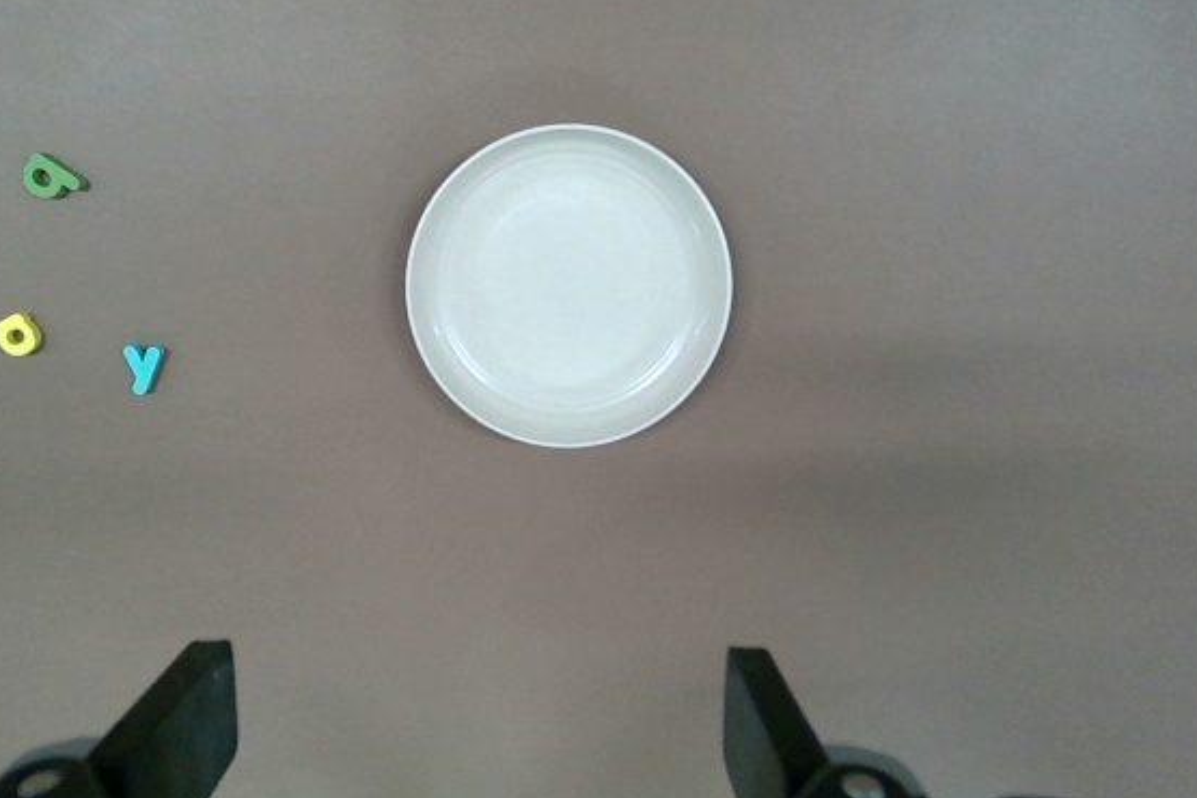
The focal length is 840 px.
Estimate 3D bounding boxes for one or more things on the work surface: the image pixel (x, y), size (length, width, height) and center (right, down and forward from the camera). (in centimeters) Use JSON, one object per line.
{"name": "white plate", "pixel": [568, 285], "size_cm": [19.4, 19.3, 2.0], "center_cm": [-1.9, -6.8, 52.0]}

